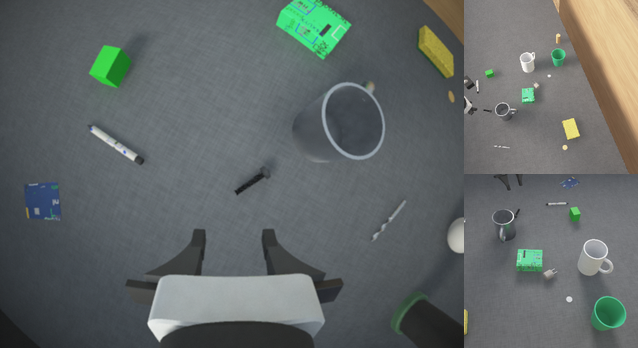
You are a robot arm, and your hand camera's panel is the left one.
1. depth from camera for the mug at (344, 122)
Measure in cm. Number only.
23.6
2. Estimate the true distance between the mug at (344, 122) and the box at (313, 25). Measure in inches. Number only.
5.1
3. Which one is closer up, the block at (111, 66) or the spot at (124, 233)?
block at (111, 66)
